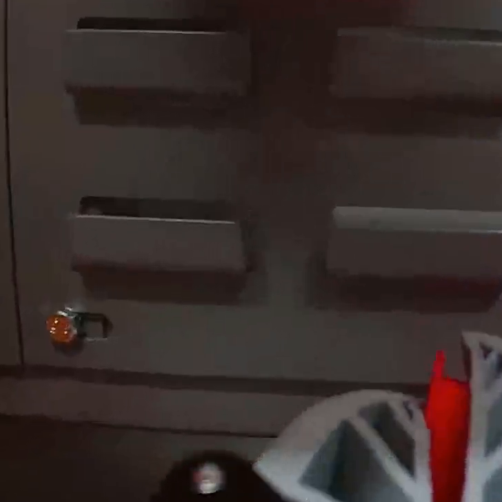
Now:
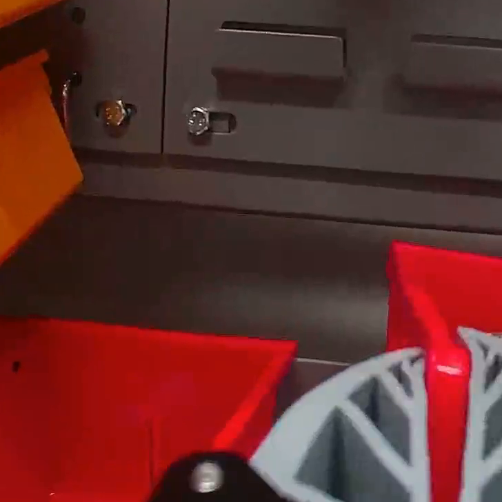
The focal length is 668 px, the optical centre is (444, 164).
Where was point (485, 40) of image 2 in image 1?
[434, 211]
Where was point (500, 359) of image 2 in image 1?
on the gripper
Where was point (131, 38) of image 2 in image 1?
out of view
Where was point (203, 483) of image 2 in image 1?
on the gripper
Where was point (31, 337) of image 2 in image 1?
out of view
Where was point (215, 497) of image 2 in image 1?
on the gripper
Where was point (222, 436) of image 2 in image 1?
out of view
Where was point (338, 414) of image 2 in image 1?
on the gripper
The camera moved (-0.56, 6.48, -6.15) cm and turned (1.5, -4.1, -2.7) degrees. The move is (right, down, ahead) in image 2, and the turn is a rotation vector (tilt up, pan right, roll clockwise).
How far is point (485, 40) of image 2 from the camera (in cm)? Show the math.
Match in image 1: (434, 211)
Lens distortion: small
Without the rotation = (434, 211) rotated by (-1.5, 4.1, 2.7) degrees = (479, 229)
Parallax in y = 229 - 40 = 189 px
Pixels from centre = 229 - 164 = 65 px
Depth = (focal length * move down - pixels from centre * move ahead) / parallax = (668 * 6.48 - 65 * (-6.15)) / 189 = (4328.64 - (-399.75)) / 189 = 4728.39 / 189 = 25.0 cm
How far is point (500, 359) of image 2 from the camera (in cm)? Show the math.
Match in image 1: it moves with the camera, so can't triangulate
Depth ~ 11.2 cm
